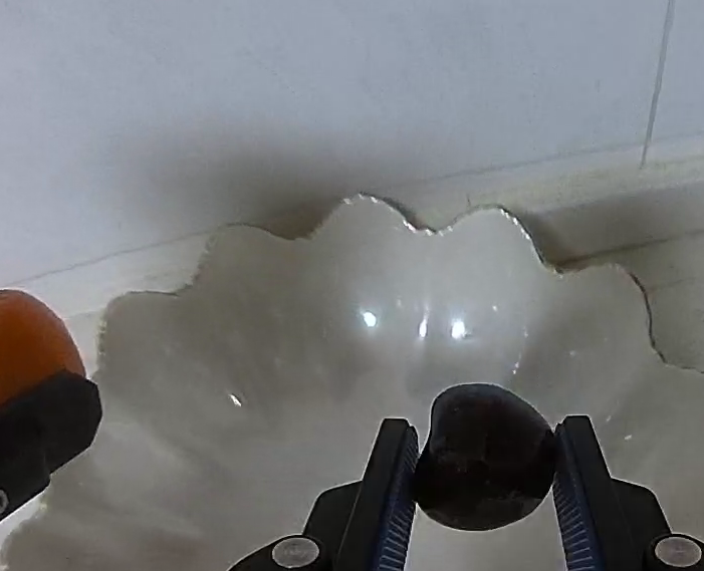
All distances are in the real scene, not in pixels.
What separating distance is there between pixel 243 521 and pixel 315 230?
0.452ft

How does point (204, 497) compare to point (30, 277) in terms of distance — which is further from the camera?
point (30, 277)

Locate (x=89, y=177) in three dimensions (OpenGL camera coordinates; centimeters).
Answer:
(-12.5, 4.9, -27.0)

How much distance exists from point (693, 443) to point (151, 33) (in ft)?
0.843

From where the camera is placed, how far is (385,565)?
0.086 meters

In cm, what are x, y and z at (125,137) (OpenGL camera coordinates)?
(-10.2, 6.3, -25.6)

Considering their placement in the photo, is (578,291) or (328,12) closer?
(328,12)

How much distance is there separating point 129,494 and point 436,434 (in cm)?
20.2

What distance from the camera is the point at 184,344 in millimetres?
286

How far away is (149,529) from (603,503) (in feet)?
0.760

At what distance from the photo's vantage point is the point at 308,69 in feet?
0.794

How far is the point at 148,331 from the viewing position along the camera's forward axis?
0.914 feet

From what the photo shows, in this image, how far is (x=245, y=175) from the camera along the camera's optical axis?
0.923ft

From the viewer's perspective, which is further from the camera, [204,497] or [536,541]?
[204,497]

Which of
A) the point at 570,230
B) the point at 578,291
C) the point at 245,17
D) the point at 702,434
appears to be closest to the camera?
the point at 702,434

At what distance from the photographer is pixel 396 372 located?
29.1 cm

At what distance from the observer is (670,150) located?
290 mm

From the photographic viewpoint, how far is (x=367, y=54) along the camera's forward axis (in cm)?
23.9

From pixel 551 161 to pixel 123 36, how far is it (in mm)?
208

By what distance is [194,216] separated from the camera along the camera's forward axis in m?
0.297

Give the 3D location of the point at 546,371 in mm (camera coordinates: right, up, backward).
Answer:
(83, -38, -254)

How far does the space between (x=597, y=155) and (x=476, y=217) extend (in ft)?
0.267

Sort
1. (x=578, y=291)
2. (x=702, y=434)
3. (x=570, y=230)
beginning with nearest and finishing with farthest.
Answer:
1. (x=702, y=434)
2. (x=578, y=291)
3. (x=570, y=230)
